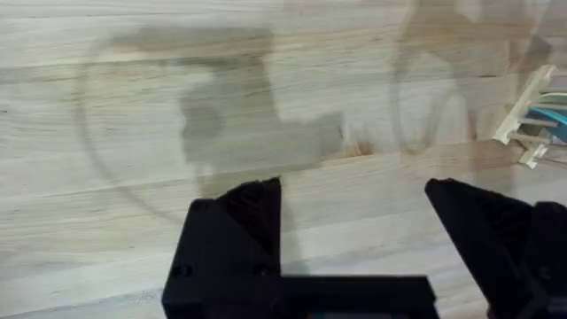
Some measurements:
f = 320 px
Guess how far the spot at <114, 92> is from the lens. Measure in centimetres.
~35 centimetres
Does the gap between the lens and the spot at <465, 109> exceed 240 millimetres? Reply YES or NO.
YES
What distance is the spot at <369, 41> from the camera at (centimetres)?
~40 centimetres
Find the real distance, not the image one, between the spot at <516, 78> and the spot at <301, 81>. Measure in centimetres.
~32 centimetres
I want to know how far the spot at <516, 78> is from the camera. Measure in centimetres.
~46 centimetres
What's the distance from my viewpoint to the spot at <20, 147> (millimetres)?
~343 millimetres
